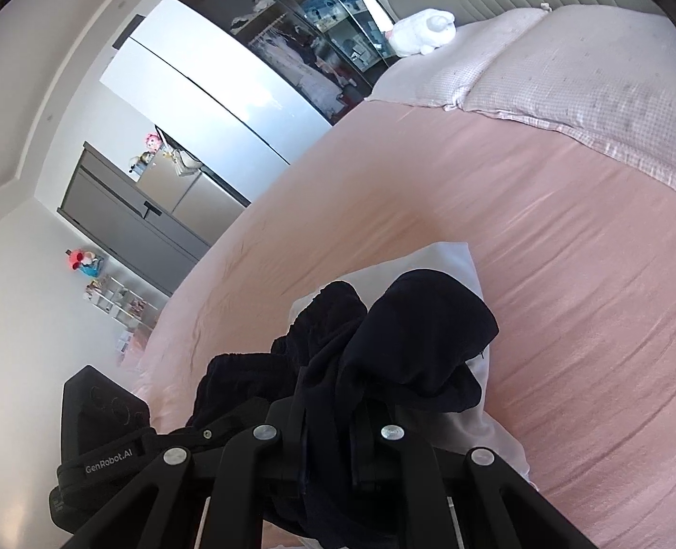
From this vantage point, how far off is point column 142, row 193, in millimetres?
around 2079 millimetres
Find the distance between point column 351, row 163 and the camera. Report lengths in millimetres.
around 653 millimetres
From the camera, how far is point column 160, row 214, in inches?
around 87.5 inches
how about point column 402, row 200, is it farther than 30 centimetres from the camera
yes
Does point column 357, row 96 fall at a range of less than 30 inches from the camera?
no
